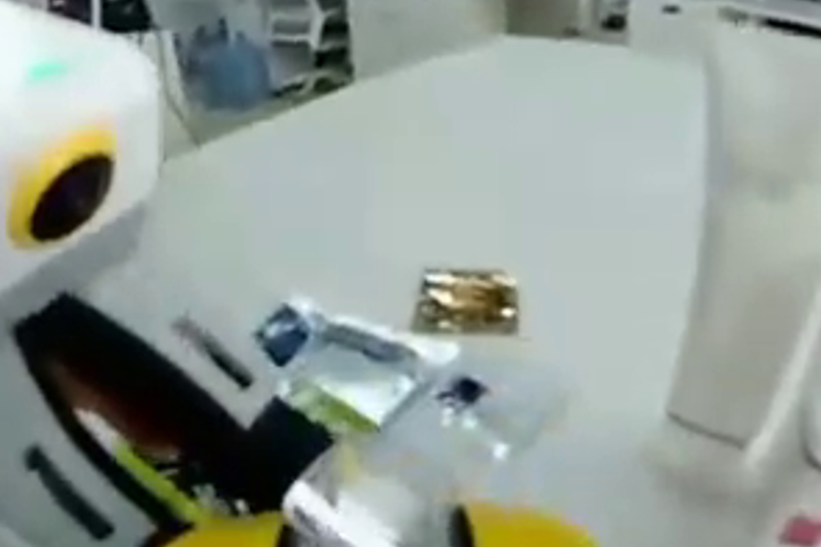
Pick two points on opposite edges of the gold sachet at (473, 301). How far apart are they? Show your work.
True size ≈ 6.5 cm
Endpoints: (417, 301), (520, 301)
Apparent size = 520 − 417 = 103 px
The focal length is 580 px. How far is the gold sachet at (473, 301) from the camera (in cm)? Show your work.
Depth = focal length × true size / apparent size = 580 × 6.5 / 103 = 36.6 cm
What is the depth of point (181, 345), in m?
0.15
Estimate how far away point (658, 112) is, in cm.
65.8
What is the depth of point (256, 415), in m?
0.15
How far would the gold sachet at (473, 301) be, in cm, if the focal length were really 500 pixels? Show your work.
Depth = focal length × true size / apparent size = 500 × 6.5 / 103 = 31.6 cm
